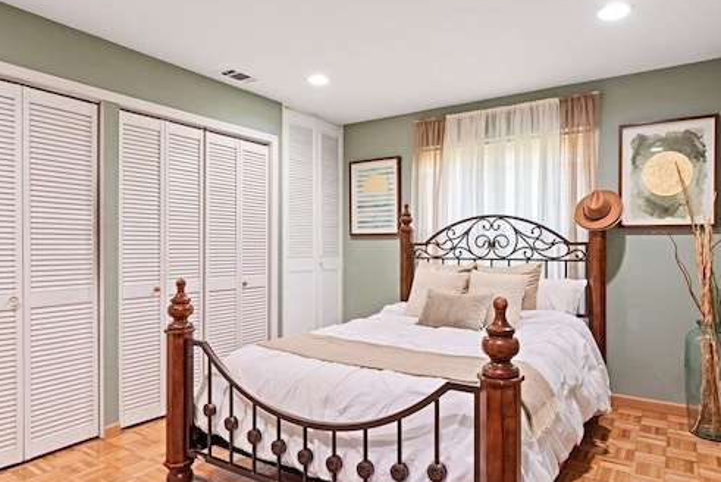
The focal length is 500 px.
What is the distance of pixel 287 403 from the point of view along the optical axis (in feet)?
7.31

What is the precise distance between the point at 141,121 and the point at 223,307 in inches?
58.6

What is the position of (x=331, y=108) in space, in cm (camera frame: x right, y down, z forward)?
(-26, -122, 459)

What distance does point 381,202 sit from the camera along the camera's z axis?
487 centimetres

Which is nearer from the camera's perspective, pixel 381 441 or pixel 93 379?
pixel 381 441

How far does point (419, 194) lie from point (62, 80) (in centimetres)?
279

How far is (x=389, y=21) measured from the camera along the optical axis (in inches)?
111

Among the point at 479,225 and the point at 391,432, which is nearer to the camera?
the point at 391,432

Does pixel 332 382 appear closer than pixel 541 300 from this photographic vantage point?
Yes

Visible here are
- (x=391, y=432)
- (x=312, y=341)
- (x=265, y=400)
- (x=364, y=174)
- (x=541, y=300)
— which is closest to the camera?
(x=391, y=432)

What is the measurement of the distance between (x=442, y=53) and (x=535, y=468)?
8.44 ft

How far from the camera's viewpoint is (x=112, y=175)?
3.30 meters

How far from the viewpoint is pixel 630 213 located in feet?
11.5

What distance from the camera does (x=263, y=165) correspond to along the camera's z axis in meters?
4.34

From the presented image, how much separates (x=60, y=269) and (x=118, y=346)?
61 cm

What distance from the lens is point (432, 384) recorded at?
1.96 m

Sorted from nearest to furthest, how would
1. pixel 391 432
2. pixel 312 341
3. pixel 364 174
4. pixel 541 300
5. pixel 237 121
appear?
pixel 391 432 → pixel 312 341 → pixel 541 300 → pixel 237 121 → pixel 364 174

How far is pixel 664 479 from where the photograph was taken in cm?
242

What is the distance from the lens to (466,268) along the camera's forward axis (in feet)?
11.9

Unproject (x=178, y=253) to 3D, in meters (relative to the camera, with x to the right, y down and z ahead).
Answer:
(-1.31, 0.09, 3.68)

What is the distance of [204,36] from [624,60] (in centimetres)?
276

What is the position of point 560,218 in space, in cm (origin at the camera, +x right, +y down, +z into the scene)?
(157, -18, 379)

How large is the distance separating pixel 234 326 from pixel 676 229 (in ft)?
11.2
